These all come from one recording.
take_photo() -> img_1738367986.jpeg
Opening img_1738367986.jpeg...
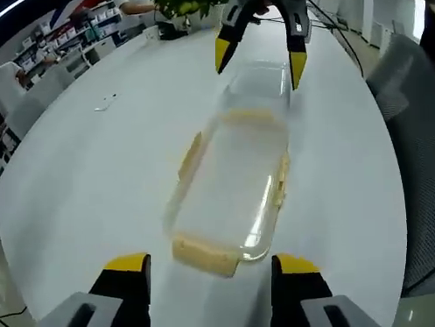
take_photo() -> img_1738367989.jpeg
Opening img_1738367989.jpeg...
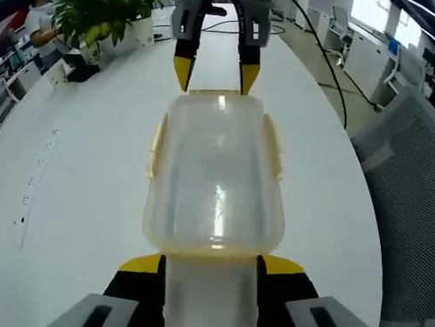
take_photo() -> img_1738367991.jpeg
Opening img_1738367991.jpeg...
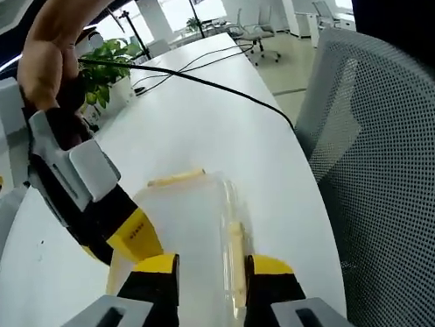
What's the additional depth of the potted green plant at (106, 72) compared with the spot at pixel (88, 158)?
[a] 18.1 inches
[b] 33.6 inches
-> a
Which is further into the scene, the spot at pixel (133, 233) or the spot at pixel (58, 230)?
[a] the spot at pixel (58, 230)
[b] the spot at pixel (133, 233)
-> a
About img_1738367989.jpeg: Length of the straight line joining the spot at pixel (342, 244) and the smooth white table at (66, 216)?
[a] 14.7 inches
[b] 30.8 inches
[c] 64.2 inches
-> a
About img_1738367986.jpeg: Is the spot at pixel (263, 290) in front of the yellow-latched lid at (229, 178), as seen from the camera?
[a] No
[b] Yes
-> b
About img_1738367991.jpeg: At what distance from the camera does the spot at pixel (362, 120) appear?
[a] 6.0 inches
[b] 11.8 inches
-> a
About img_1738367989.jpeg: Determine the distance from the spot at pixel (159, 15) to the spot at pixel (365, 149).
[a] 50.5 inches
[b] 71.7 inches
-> a
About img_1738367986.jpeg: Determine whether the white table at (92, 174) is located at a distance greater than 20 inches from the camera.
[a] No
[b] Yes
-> a
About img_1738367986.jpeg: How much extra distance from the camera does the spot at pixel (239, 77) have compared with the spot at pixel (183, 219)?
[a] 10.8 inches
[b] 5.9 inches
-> b
